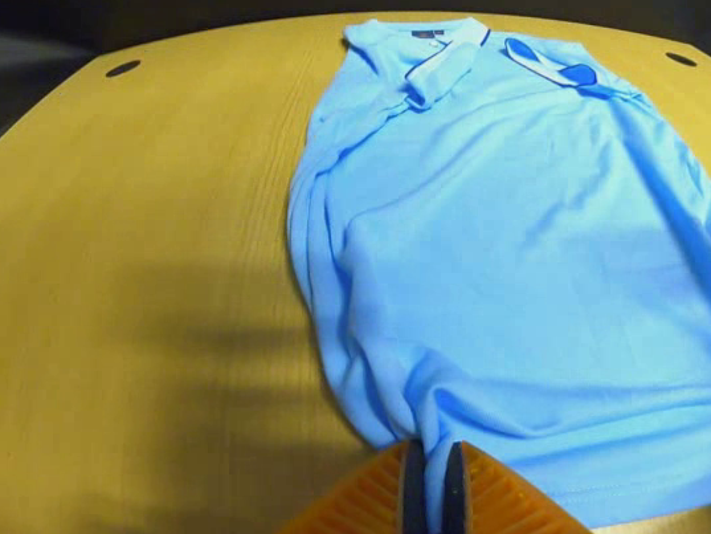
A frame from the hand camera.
What's nearer the camera in this picture, the spot at pixel (660, 285) or the spot at pixel (652, 172)?
Options: the spot at pixel (660, 285) | the spot at pixel (652, 172)
the spot at pixel (660, 285)
Tell me how far into the scene the spot at pixel (156, 435) sits, measured from the camera.
Options: 21.9 cm | 15.5 cm
15.5 cm
In this picture, how far from the camera is the spot at pixel (368, 532)?
Options: 3.4 cm | 13.5 cm | 5.3 cm | 8.5 cm
8.5 cm
what depth is the spot at pixel (495, 213) at
Options: 22.4 cm | 48.5 cm | 32.9 cm
22.4 cm
